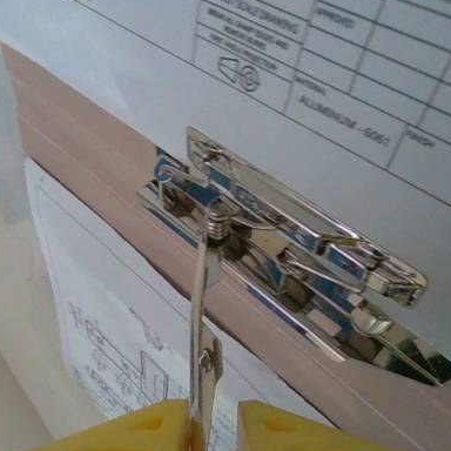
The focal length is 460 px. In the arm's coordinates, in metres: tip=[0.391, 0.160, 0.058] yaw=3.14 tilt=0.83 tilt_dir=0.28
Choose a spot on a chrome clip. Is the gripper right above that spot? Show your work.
Chrome clip: at (304, 257)
Going straight down, the gripper lands at: (332, 320)
Offset right in the image ≈ -0.011 m
Offset up in the image ≈ 0.014 m
Image right, in the arm's axes = (cos(yaw), sin(yaw)) = (cos(3.14), sin(3.14)) = (-1.000, 0.002)
Image up, in the arm's axes = (-sin(yaw), cos(yaw)) = (-0.002, -1.000)
Move = offset right × image right + offset up × image up = -0.011 × (-1.000, 0.002) + 0.014 × (-0.002, -1.000) = (0.011, -0.014) m
New position = tip + move = (0.391, 0.160) + (0.011, -0.014) = (0.402, 0.146) m
Length of the move = √(0.011² + (-0.014)²) = 0.018 m
Lined up (within 0.02 m)? 0.018 < 0.02, so yes
